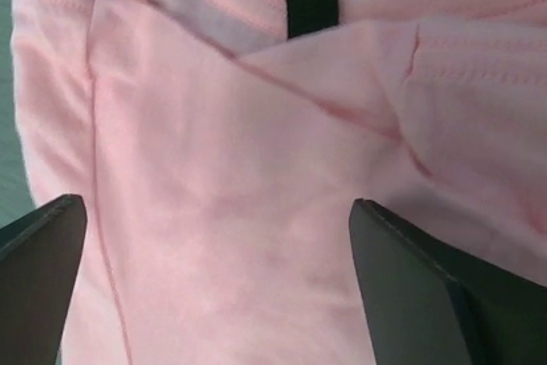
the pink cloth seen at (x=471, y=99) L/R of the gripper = right
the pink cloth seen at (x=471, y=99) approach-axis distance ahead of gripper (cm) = 1.3
